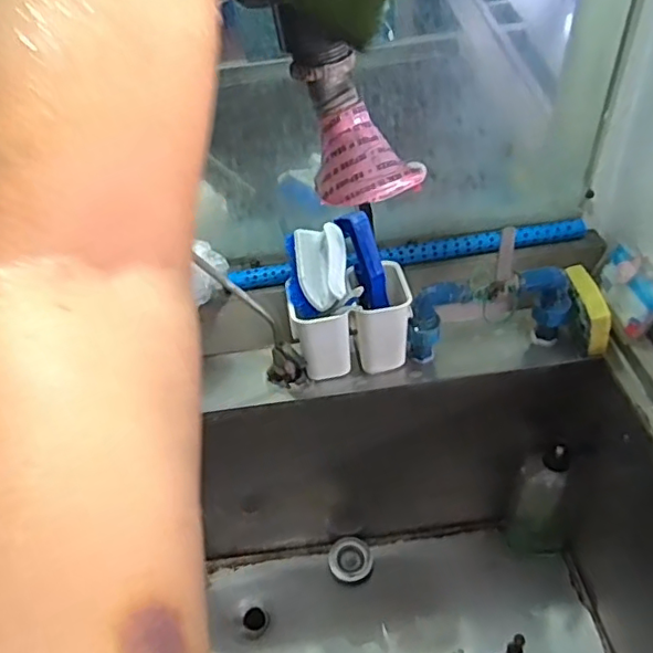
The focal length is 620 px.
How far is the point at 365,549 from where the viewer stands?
3.378ft

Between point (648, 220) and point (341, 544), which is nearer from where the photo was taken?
point (648, 220)

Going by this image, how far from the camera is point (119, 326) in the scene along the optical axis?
0.154 meters

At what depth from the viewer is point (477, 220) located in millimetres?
845

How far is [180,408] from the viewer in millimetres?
164

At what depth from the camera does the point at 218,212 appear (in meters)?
0.808

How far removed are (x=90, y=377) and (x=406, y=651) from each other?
0.951m

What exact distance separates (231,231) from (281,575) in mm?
585

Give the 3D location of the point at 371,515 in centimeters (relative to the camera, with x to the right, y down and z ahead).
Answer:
(7.9, 33.2, 108.2)

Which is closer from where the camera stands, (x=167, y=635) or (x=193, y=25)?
(x=167, y=635)

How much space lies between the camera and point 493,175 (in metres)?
0.804

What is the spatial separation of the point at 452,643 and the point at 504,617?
9.2 cm

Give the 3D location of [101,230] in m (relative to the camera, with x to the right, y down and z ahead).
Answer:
(-0.059, -0.025, 0.162)

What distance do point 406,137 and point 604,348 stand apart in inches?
14.14

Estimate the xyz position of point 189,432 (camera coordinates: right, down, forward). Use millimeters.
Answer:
(-37, 29, 168)

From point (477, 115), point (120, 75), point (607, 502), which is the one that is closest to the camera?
point (120, 75)

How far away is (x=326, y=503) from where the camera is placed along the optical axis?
1091 millimetres

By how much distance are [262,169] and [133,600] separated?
68.4 centimetres

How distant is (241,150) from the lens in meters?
0.733

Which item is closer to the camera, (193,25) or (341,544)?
(193,25)

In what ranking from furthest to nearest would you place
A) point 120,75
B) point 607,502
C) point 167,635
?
point 607,502 > point 120,75 > point 167,635

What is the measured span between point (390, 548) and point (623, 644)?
1.195 feet

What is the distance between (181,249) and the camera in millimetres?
190
